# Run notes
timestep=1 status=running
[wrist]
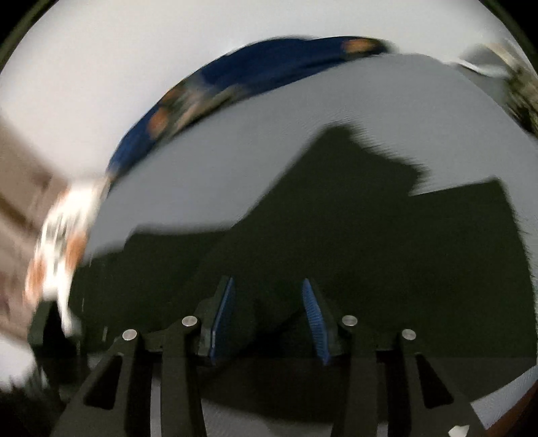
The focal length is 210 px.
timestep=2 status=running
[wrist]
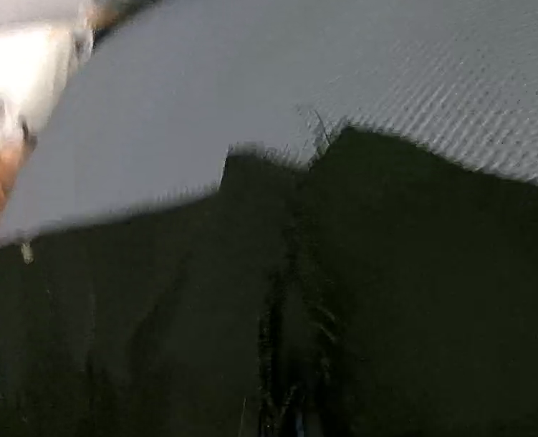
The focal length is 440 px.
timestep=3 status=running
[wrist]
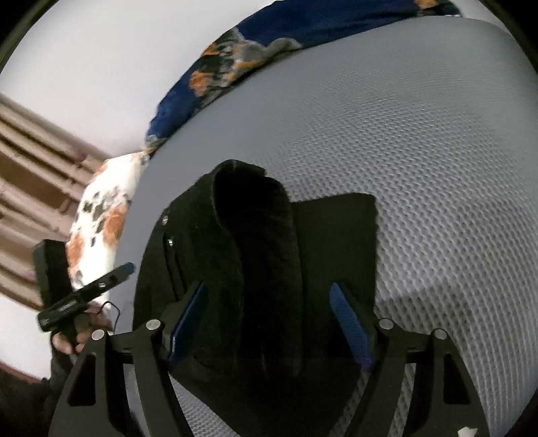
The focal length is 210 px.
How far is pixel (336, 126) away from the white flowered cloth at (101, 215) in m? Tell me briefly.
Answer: Somewhere around 0.829 m.
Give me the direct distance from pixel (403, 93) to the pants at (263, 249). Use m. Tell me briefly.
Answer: ~0.199 m
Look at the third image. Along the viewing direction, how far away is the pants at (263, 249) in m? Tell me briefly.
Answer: Around 0.142 m.
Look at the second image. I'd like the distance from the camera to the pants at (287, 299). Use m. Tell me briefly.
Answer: Depth: 0.155 m.
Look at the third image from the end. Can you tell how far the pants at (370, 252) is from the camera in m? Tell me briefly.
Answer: It's about 0.144 m away.
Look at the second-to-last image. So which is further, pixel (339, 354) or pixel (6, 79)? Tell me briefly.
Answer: I'd go with pixel (6, 79).
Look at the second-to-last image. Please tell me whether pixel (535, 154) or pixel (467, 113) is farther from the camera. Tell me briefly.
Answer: Pixel (467, 113).
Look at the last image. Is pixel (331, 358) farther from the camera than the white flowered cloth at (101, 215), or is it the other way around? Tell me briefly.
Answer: The white flowered cloth at (101, 215) is farther.
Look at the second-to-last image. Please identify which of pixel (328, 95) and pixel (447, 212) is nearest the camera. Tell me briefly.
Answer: Looks like pixel (447, 212).
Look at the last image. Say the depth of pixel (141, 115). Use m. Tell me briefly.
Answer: 0.610 m or so.
